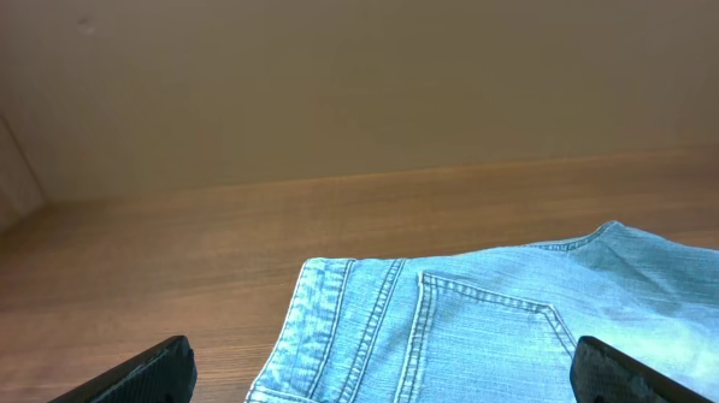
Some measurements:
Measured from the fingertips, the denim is 0.202 metres away.
